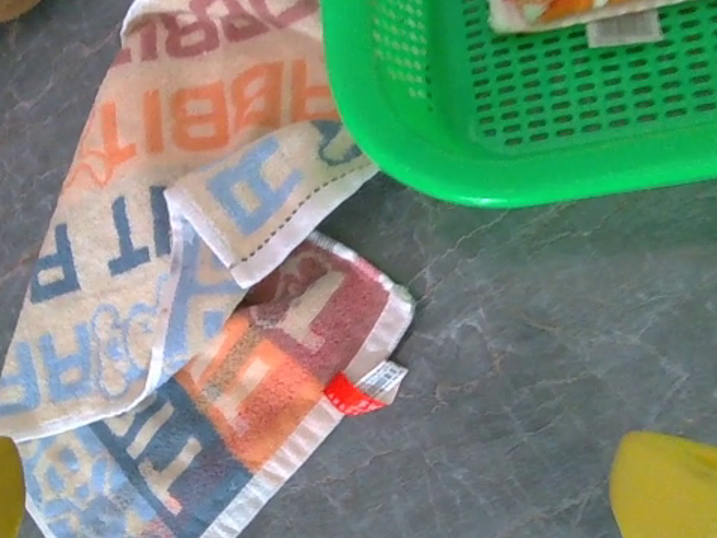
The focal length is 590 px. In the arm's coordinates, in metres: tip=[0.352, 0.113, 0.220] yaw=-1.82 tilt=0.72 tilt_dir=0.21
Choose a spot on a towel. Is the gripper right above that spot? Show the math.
Towel: at (199, 337)
Going straight down, the gripper lands at: (471, 387)
Offset right in the picture ≈ -0.129 m
Offset up in the picture ≈ 0.023 m
Picture right, in the arm's axes = (cos(yaw), sin(yaw)) = (cos(-1.82), sin(-1.82)) = (-0.247, -0.969)
Picture up, in the arm's axes = (-sin(yaw), cos(yaw)) = (0.969, -0.247)
Move = offset right · picture right + offset up · picture up = -0.129 · (-0.247, -0.969) + 0.023 · (0.969, -0.247) = (0.054, 0.119) m
New position = tip + move = (0.352, 0.113) + (0.054, 0.119) = (0.406, 0.232) m
Distance to move = √(0.054² + 0.119²) = 0.131 m
Lined up (within 0.02 m)? 0.131 ≥ 0.02, so no
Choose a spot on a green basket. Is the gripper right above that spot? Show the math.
Green basket: at (480, 117)
Going straight down, the gripper lands at: (471, 387)
Offset right in the picture ≈ 0.011 m
Offset up in the picture ≈ 0.131 m
Picture right, in the arm's axes = (cos(yaw), sin(yaw)) = (cos(-1.82), sin(-1.82)) = (-0.247, -0.969)
Picture up, in the arm's axes = (-sin(yaw), cos(yaw)) = (0.969, -0.247)
Move = offset right · picture right + offset up · picture up = 0.011 · (-0.247, -0.969) + 0.131 · (0.969, -0.247) = (0.124, -0.043) m
New position = tip + move = (0.352, 0.113) + (0.124, -0.043) = (0.476, 0.070) m
Distance to move = √(0.124² + (-0.043)²) = 0.131 m
Lined up (within 0.02 m)? 0.131 ≥ 0.02, so no
